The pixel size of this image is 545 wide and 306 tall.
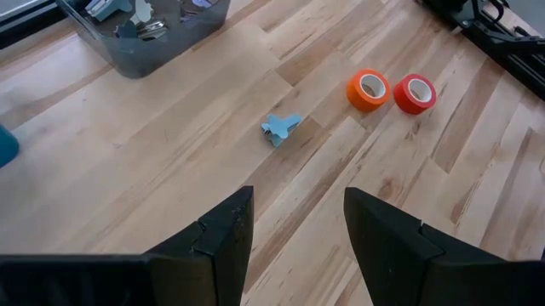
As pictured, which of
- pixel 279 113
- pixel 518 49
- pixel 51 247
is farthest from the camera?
pixel 518 49

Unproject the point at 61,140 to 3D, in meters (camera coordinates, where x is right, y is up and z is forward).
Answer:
(-0.241, 0.017, 0.309)

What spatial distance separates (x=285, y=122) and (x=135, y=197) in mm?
201

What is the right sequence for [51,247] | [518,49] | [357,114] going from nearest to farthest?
[51,247] < [357,114] < [518,49]

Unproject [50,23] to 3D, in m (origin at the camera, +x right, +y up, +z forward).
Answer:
(-0.288, 0.170, 0.351)

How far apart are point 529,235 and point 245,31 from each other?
547 millimetres

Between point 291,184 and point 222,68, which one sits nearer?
point 291,184

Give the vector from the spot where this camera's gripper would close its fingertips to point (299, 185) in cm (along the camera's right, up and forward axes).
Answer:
(2.2, -2.1, 25.3)

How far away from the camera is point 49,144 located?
305 mm

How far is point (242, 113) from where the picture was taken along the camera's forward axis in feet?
1.24

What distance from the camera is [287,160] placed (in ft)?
1.21

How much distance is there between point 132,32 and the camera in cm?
32.5

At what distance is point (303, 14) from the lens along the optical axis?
467 mm

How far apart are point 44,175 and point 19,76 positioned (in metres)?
0.13

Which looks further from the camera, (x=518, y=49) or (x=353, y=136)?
(x=518, y=49)

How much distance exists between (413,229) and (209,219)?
0.05 meters

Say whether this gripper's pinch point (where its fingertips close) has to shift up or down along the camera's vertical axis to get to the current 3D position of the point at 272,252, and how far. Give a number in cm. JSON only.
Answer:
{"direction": "down", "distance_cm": 9.6}

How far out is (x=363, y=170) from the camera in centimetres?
39.4

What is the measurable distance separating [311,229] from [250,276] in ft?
0.30

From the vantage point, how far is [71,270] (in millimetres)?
34

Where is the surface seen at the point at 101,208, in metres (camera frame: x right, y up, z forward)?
(-0.187, -0.058, 0.297)

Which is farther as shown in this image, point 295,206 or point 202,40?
point 202,40

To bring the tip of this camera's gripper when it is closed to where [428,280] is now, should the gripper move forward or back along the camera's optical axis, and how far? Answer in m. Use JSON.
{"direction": "back", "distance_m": 0.052}

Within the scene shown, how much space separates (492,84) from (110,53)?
0.66 m

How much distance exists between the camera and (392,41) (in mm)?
503

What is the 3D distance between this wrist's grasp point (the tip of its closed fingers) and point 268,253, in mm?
237

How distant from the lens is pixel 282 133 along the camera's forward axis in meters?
0.35
